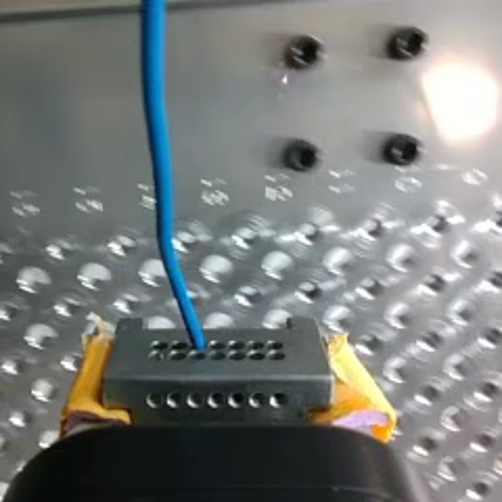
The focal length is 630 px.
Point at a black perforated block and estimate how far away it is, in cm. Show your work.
Location: (220, 367)
Edge pixels: (105, 371), (331, 371)
Span in the image = 331 − 105 = 226 px
Actual span ≈ 4.2 cm
Distance = focal length × actual span ÷ span in the image = 630 × 4.2 ÷ 226 = 11.7 cm
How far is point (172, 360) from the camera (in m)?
0.120
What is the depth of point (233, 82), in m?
0.188
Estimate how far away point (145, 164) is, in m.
0.195
